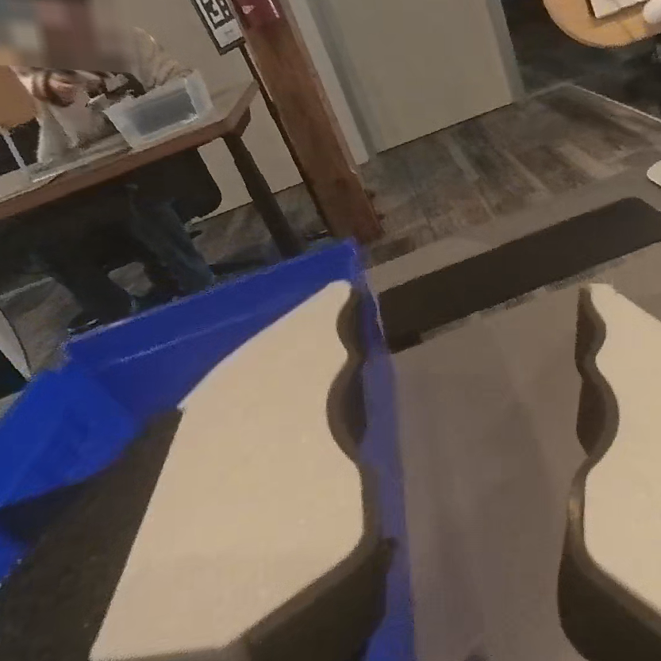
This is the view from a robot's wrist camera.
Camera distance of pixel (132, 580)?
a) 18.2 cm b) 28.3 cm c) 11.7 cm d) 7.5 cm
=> d
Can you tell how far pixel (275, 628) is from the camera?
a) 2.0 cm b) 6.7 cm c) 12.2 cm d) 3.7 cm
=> b
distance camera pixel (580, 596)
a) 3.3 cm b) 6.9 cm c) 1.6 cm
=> b
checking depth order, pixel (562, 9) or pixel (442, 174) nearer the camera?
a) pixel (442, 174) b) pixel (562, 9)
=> b
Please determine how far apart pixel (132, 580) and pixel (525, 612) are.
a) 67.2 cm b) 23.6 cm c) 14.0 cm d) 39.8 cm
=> b
